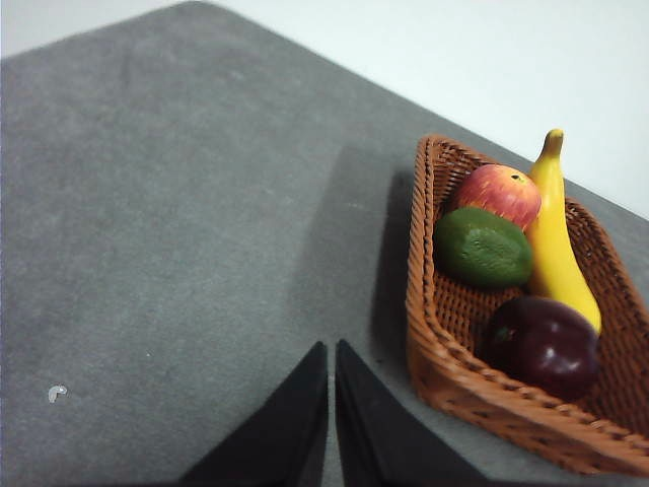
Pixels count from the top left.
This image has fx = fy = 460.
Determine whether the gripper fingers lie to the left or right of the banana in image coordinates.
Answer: left
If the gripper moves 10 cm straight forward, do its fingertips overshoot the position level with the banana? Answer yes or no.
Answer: no
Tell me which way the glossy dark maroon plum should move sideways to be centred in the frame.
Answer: left
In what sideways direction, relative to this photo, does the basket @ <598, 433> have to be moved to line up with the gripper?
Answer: left
